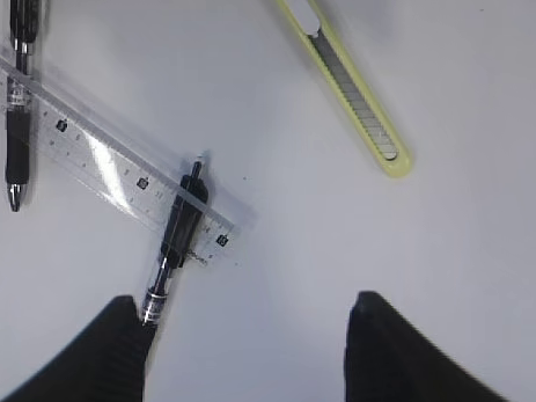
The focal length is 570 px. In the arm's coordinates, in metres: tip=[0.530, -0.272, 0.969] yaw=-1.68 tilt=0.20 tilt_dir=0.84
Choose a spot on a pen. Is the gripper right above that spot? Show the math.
Pen: pixel (17, 166)
Spot straight below the gripper: (290, 138)
Error right in the picture ≈ -0.140 m
Error up in the picture ≈ -0.016 m
Picture right, in the arm's axes = (cos(yaw), sin(yaw)) = (cos(-1.68), sin(-1.68)) = (-0.109, -0.994)
Picture up, in the arm's axes = (-sin(yaw), cos(yaw)) = (0.994, -0.109)
Move = error right × picture right + error up × picture up = -0.140 × (-0.109, -0.994) + (-0.016) × (0.994, -0.109) = (-0.001, 0.141) m
New position = tip + move = (0.530, -0.272) + (-0.001, 0.141) = (0.529, -0.131) m
Distance to move = √((-0.001)² + 0.141²) = 0.141 m
Lined up (within 0.02 m)? 0.141 ≥ 0.02, so no
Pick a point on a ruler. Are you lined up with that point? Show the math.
Ruler: pixel (102, 161)
Spot straight below the gripper: (290, 138)
Error right in the picture ≈ -0.094 m
Error up in the picture ≈ -0.012 m
Picture right, in the arm's axes = (cos(yaw), sin(yaw)) = (cos(-1.68), sin(-1.68)) = (-0.109, -0.994)
Picture up, in the arm's axes = (-sin(yaw), cos(yaw)) = (0.994, -0.109)
Move = error right × picture right + error up × picture up = -0.094 × (-0.109, -0.994) + (-0.012) × (0.994, -0.109) = (-0.002, 0.095) m
New position = tip + move = (0.530, -0.272) + (-0.002, 0.095) = (0.528, -0.177) m
Distance to move = √((-0.002)² + 0.095²) = 0.095 m
Lined up (within 0.02 m)? 0.095 ≥ 0.02, so no
